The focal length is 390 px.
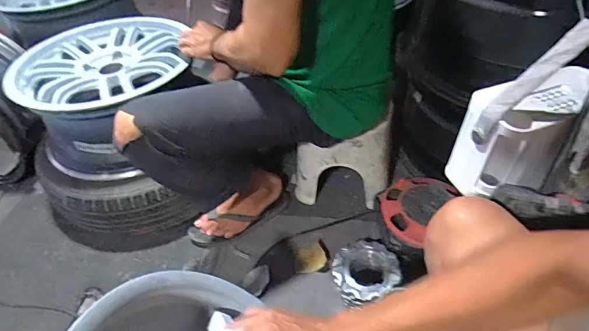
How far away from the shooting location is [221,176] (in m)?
0.765

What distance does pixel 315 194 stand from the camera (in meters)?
0.967

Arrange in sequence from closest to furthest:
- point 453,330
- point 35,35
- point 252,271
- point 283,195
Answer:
point 453,330 → point 252,271 → point 283,195 → point 35,35

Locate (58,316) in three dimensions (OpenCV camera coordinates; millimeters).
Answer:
(-506, 322, 835)

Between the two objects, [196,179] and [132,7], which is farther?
[132,7]

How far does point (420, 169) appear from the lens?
40.43 inches

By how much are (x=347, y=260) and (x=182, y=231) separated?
0.426 metres

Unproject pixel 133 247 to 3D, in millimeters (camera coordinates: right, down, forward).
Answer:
(-398, 204, 965)

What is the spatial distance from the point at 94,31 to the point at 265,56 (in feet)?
2.107

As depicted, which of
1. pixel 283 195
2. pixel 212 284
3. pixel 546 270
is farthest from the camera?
pixel 283 195

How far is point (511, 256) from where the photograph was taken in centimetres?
36.9

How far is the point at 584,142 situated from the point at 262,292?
0.628m

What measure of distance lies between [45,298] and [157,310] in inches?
22.42

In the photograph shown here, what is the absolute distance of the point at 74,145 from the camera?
85.6 cm

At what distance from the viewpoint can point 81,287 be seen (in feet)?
2.886

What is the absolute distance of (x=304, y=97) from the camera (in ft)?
2.325

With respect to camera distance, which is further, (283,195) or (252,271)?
(283,195)

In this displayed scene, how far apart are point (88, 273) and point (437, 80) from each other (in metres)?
0.894

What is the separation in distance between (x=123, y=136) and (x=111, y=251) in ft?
1.509

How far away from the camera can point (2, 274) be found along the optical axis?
919mm

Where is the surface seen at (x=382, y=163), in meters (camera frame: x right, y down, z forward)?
(0.203, -0.005, 0.896)

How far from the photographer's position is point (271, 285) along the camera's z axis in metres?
0.856

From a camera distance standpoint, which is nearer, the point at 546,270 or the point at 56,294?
the point at 546,270
